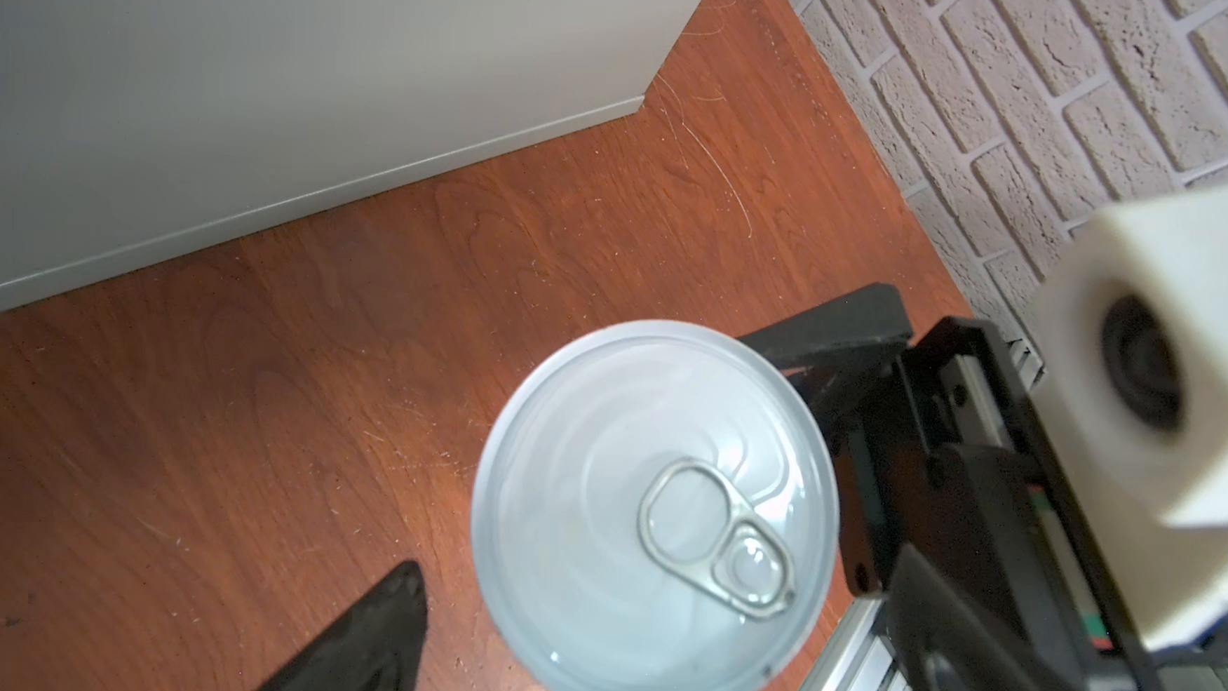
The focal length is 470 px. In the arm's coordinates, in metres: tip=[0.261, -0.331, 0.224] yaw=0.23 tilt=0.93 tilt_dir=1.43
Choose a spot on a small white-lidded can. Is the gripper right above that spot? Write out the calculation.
Small white-lidded can: pixel (656, 489)
Where the gripper would land: (657, 583)
Offset right in the picture ~ -0.001 m
Offset up in the picture ~ 0.017 m
Picture right, in the arm's axes = (cos(yaw), sin(yaw)) = (cos(0.23), sin(0.23)) = (0.974, 0.228)
Picture up, in the arm's axes = (-sin(yaw), cos(yaw)) = (-0.228, 0.974)
Move = offset right * picture right + offset up * picture up = -0.001 * (0.974, 0.228) + 0.017 * (-0.228, 0.974) = (-0.005, 0.016) m
Goal = tip + move = (0.261, -0.331) + (-0.005, 0.016) = (0.256, -0.315) m
Length of the move = sqrt((-0.005)**2 + 0.016**2) = 0.017 m
Lined up (within 0.02 m)? 0.017 < 0.02, so yes
